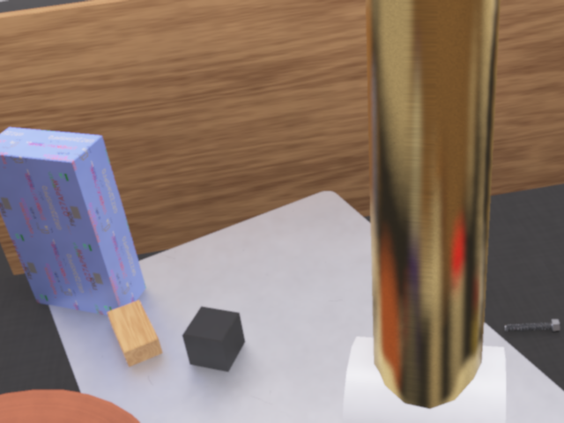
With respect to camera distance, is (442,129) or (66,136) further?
(66,136)

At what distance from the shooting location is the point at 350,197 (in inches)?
43.05

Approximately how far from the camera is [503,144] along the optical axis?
107.3 cm

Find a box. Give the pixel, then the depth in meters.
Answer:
[64, 218], 0.605 meters

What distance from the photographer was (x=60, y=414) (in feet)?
1.80

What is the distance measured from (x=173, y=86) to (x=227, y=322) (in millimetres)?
469

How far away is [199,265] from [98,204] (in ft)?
0.46

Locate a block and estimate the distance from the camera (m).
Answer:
(135, 333), 0.611 m

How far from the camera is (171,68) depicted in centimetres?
94.7

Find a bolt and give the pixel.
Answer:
[542,326]

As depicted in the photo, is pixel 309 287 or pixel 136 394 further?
pixel 309 287

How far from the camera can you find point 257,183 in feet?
3.48

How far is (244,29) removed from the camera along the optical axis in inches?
36.61

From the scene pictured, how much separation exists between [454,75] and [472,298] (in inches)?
4.54

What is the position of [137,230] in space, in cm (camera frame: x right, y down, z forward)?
(-21.6, 2.8, 108.0)

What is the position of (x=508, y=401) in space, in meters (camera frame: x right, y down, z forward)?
(0.169, 0.142, 0.527)

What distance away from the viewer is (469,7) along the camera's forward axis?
11.53 inches

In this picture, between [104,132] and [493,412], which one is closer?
[493,412]

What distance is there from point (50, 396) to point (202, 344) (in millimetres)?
121

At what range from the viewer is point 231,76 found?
96.3 centimetres
